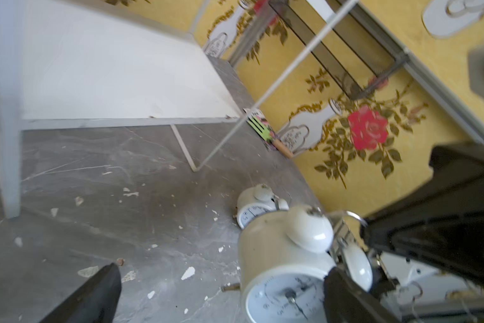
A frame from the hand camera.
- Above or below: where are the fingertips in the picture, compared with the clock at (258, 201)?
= below
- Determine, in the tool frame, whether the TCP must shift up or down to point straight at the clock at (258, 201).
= down
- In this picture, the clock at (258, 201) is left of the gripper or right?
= right
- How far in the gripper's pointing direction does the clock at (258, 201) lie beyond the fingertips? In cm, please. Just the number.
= 24.3
